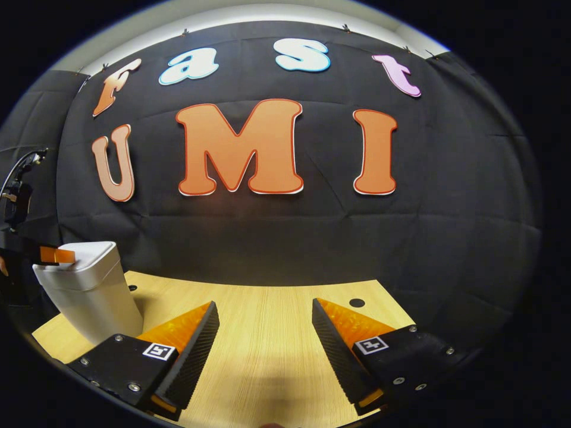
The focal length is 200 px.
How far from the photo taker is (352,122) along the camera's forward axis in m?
0.477

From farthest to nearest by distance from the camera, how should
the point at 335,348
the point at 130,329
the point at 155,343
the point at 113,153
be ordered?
the point at 113,153 > the point at 130,329 > the point at 335,348 > the point at 155,343

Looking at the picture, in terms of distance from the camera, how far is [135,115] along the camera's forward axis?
42.6 centimetres

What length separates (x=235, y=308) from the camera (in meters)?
0.479

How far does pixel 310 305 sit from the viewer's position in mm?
510

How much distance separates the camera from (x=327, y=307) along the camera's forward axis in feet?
0.403

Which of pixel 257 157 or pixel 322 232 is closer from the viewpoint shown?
pixel 257 157

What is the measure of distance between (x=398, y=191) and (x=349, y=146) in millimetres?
224

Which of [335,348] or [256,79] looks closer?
[335,348]

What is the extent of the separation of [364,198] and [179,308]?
662 mm

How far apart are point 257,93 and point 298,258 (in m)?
0.580

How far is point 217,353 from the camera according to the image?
0.297m

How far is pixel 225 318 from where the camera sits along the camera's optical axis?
0.429 meters

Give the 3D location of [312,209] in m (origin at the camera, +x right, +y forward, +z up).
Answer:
(0.076, 0.530, 0.014)

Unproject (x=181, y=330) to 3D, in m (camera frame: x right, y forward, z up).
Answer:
(-0.060, 0.083, -0.082)

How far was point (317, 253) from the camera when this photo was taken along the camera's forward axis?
0.576 m

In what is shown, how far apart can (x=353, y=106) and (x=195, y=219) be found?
0.619 metres
